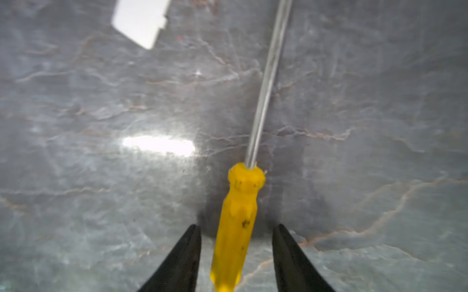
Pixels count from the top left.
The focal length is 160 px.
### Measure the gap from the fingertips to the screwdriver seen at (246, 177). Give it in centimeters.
4.2

